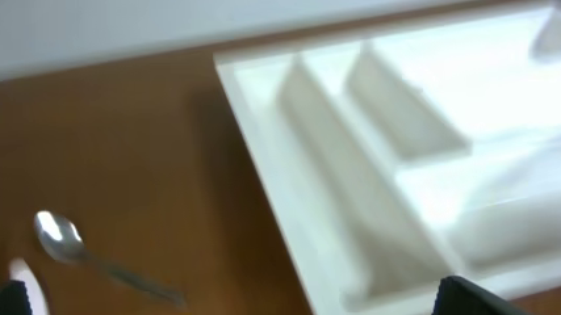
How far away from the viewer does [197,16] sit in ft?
1.980

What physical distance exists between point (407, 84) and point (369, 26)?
0.243 m

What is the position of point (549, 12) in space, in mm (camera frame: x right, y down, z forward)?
(326, -177, 549)

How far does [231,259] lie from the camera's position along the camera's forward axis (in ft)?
1.095

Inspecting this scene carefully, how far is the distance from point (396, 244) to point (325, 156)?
12.1 cm

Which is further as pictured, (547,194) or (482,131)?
(482,131)

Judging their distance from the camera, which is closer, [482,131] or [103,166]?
[103,166]

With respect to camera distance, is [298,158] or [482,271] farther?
[298,158]

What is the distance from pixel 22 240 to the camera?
0.345 m

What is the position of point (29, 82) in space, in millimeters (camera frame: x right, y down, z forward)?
(-346, -104, 552)

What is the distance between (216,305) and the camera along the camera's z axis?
303mm

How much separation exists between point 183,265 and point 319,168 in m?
0.158

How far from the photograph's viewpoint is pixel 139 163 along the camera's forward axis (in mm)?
422

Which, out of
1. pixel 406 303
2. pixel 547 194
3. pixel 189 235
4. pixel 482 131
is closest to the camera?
pixel 406 303

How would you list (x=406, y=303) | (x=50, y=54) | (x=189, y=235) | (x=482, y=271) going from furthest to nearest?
1. (x=50, y=54)
2. (x=189, y=235)
3. (x=482, y=271)
4. (x=406, y=303)

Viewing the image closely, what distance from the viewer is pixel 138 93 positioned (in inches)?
20.54

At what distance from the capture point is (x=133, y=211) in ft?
1.218

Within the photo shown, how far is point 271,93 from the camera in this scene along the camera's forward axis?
0.485 meters

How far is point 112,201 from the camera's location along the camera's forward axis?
380 mm

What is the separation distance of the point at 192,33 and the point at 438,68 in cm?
33.8

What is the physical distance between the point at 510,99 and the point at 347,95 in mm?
164

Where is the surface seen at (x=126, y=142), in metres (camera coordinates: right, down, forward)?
(-0.166, -0.016, 0.447)

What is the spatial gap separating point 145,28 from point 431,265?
1.606 feet
